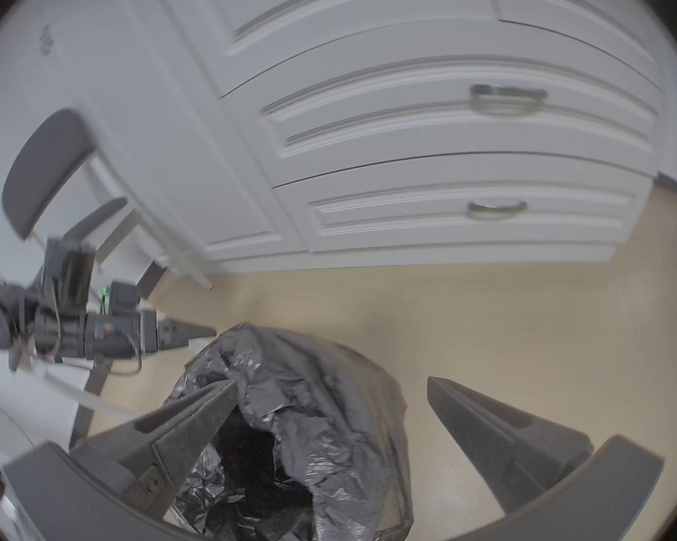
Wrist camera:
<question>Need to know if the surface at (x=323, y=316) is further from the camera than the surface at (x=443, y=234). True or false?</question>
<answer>true</answer>
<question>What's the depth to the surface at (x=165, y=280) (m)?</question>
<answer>approximately 0.880 m</answer>
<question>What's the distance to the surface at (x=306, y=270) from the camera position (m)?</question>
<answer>approximately 0.586 m</answer>
